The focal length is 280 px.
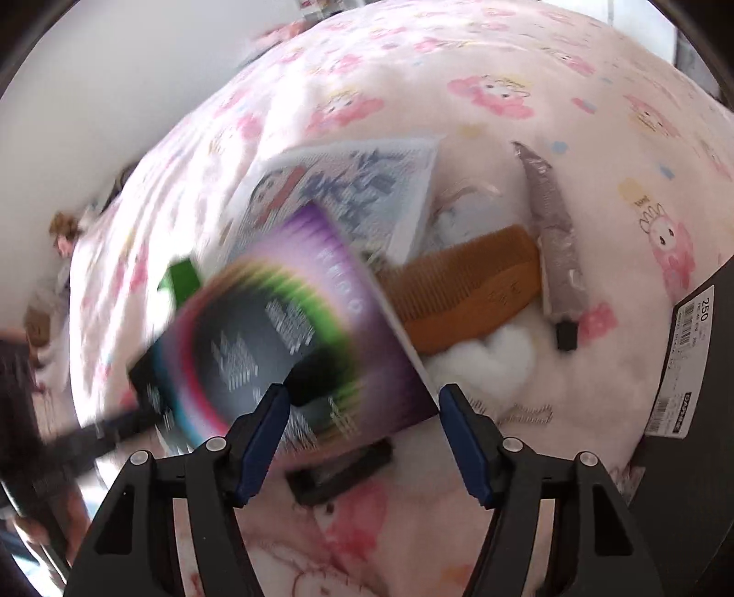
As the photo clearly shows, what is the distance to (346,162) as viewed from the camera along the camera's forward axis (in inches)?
7.11

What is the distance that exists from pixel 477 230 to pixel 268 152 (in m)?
0.196

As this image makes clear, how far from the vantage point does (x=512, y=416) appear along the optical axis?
0.114 m

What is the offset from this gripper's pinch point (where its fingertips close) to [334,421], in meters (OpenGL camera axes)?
(-0.012, -0.006, 0.022)

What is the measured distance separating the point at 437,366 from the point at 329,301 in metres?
0.061

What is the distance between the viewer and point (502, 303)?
12.4 centimetres

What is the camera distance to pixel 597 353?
109mm

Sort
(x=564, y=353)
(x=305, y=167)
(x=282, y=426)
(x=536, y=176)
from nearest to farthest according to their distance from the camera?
1. (x=282, y=426)
2. (x=564, y=353)
3. (x=536, y=176)
4. (x=305, y=167)

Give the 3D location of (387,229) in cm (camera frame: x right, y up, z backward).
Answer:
(1.4, 4.7, -14.9)

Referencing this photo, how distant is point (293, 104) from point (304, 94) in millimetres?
23

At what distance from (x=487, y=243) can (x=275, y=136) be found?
0.723 ft

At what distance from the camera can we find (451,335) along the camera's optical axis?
0.417ft

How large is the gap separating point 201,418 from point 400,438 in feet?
0.318

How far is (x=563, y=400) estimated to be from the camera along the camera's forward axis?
0.108 m

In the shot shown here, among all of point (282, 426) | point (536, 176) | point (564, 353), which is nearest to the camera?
point (282, 426)

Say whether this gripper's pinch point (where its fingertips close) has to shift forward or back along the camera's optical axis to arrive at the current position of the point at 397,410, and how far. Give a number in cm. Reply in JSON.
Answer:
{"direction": "back", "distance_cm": 2.7}

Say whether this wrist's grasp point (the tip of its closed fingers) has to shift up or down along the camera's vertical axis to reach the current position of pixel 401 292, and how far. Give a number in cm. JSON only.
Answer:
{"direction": "up", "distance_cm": 4.7}

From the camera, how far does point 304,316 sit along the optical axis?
0.106m

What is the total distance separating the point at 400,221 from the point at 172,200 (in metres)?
0.267

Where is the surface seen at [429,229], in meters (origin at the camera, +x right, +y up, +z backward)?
(0.038, 0.049, -0.152)

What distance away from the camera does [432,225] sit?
0.150 m

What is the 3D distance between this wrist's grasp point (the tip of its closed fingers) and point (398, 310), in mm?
42

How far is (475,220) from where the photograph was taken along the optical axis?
138 millimetres

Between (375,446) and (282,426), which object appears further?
(375,446)

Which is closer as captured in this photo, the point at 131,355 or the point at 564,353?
the point at 564,353

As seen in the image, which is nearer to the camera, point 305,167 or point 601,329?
point 601,329

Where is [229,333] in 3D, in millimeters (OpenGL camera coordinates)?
(-57, -8, -112)
